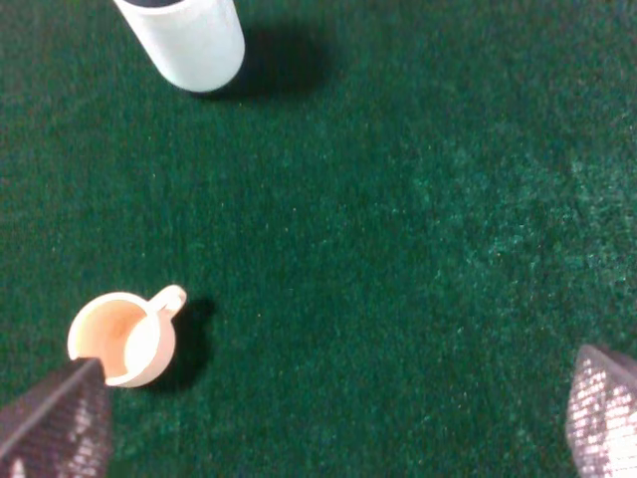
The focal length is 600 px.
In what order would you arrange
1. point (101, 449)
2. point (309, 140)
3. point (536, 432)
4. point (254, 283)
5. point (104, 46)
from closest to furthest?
1. point (101, 449)
2. point (536, 432)
3. point (254, 283)
4. point (309, 140)
5. point (104, 46)

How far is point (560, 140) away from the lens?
0.430 m

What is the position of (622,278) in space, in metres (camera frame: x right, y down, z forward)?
(0.197, 0.025, 0.401)

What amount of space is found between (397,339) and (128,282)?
0.187 m

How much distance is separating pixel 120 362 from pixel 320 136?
0.682ft

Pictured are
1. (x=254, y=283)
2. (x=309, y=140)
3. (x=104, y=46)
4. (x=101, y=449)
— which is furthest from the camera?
(x=104, y=46)

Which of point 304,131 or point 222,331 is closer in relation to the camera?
point 222,331

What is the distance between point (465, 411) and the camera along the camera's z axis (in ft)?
1.257

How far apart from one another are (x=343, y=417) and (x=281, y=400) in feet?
0.137

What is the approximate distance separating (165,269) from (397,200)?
16.8 cm

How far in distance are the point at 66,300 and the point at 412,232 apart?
0.242 m

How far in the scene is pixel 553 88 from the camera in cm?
44.2

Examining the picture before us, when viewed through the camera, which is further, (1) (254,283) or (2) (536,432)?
(1) (254,283)

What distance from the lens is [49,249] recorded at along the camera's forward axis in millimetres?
430

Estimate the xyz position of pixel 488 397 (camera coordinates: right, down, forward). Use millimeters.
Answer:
(106, 100, 385)

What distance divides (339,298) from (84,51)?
277 millimetres

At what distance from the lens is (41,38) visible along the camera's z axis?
1.571 ft

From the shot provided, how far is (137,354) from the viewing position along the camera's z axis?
1.326ft

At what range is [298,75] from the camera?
0.456 meters

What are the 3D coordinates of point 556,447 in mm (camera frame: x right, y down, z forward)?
(144, 127, 374)

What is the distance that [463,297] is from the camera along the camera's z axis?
1.322ft

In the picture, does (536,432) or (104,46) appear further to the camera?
(104,46)

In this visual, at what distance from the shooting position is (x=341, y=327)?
0.402 m
